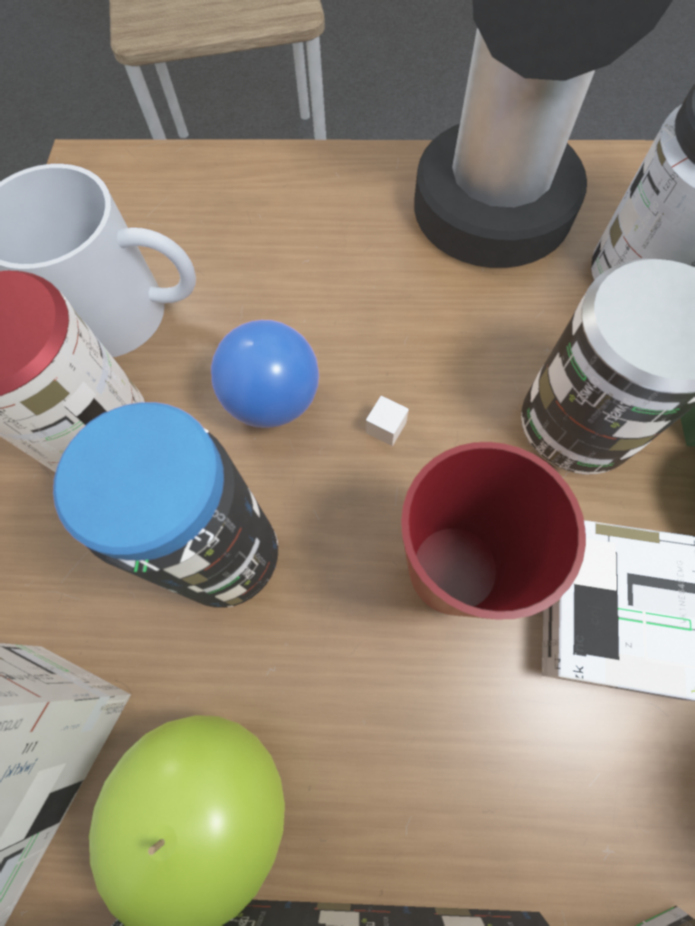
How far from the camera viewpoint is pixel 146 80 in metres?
1.73

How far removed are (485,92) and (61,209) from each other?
273mm

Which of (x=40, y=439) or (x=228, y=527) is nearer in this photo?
(x=228, y=527)

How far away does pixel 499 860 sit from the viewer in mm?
256

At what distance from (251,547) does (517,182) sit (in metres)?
0.29

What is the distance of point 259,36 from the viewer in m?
1.07

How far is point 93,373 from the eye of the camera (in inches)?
10.85

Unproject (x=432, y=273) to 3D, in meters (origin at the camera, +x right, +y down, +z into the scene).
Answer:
(0.062, -0.140, 0.389)

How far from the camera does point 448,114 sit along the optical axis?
1.63m

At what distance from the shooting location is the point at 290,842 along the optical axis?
26.1 centimetres

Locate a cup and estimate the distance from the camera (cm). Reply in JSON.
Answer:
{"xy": [491, 533], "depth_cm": 29.6}

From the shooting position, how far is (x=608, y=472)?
328 mm

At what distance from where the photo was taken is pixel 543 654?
288 mm

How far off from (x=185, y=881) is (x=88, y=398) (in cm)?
21.9

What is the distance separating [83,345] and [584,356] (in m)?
0.24

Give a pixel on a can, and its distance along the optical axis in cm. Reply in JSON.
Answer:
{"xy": [616, 369], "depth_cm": 23.4}

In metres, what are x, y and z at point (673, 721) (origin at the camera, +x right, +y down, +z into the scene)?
(0.171, 0.135, 0.277)

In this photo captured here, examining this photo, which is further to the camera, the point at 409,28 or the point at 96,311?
the point at 409,28

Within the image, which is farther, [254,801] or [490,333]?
[490,333]
